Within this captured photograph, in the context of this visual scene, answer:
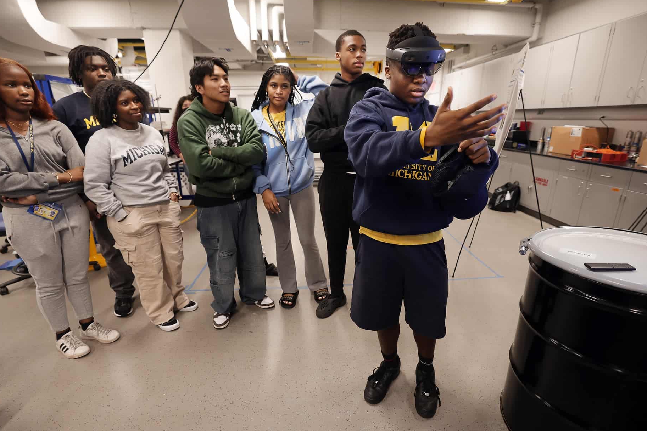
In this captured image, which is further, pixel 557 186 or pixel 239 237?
pixel 557 186

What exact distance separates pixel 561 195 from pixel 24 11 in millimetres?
7615

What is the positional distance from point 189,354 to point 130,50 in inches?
370

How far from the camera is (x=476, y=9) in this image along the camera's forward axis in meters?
4.95

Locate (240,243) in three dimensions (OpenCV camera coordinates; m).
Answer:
(-0.55, 0.19, 2.01)

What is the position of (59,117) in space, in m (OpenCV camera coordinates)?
(-1.64, -0.61, 1.92)

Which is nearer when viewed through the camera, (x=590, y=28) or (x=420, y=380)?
(x=420, y=380)

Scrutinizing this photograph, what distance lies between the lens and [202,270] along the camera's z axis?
9.25 feet

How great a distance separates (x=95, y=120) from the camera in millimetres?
1948

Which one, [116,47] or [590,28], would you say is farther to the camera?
[116,47]

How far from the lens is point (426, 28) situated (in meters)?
1.02

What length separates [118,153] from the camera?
169 centimetres

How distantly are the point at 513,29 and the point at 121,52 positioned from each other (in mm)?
8614

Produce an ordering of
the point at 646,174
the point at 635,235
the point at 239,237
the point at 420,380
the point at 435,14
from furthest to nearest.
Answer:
the point at 435,14
the point at 646,174
the point at 239,237
the point at 420,380
the point at 635,235

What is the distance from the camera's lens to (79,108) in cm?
192

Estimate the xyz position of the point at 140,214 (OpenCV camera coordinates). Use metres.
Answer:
(-1.06, -0.01, 1.77)

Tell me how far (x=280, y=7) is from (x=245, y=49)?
92cm

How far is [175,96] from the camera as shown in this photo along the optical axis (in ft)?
16.7

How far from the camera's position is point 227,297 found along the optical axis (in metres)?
2.01

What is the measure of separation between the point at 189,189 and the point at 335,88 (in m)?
3.82

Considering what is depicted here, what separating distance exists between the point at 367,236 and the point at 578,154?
3.93 meters

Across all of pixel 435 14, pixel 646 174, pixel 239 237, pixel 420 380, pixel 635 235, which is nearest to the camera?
pixel 635 235

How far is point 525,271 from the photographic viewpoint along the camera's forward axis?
2.68 meters
